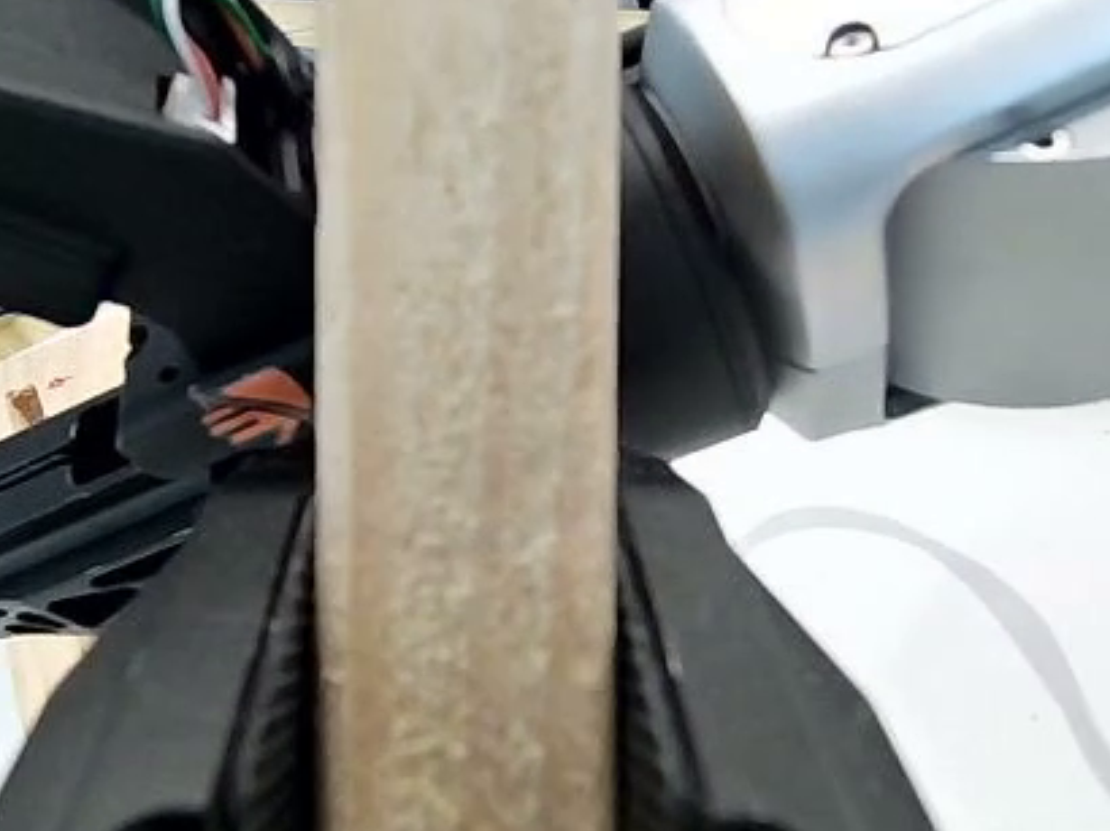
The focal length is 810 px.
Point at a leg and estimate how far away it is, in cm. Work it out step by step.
Position in the image: (467, 169)
Endpoints: (318, 408), (615, 408)
Apparent size = 615 - 318 = 297 px
True size ≈ 2.4 cm
Depth = focal length × true size / apparent size = 810 × 2.4 / 297 = 6.5 cm
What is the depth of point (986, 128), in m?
0.077
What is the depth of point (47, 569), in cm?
11.8
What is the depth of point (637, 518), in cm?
7.5
